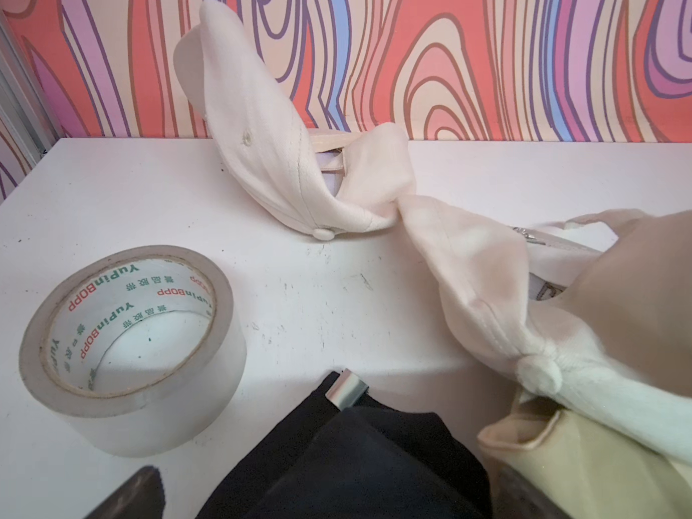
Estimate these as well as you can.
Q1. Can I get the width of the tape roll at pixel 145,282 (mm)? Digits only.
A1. 105

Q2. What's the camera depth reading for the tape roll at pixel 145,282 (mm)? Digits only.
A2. 199

